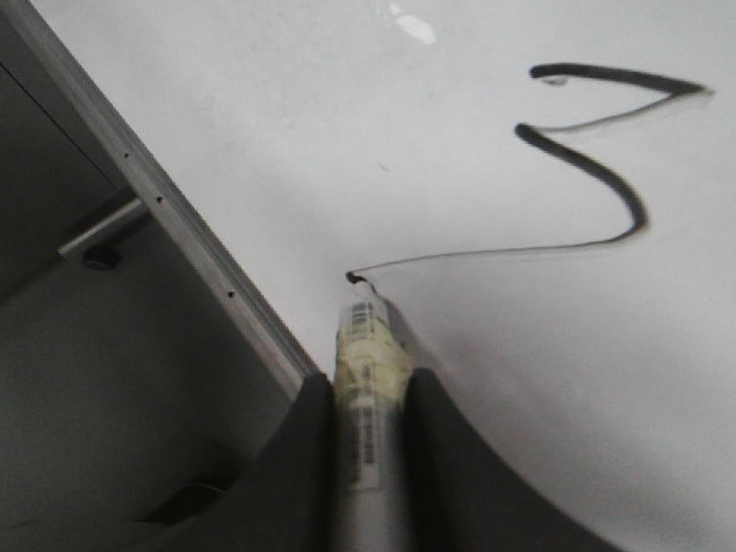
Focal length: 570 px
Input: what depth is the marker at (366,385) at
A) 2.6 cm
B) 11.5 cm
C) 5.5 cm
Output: B) 11.5 cm
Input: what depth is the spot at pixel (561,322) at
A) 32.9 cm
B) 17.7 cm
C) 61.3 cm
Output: B) 17.7 cm
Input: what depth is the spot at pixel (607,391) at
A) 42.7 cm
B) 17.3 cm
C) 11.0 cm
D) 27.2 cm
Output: B) 17.3 cm
